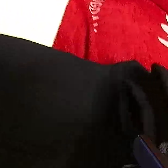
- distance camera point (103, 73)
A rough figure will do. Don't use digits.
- Twenty centimetres
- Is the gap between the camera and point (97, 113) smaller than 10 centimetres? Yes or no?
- No
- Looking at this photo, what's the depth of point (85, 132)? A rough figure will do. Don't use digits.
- Seventeen centimetres
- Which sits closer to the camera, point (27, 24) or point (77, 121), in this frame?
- Point (77, 121)
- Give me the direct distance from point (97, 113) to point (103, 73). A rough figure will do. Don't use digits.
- Five centimetres
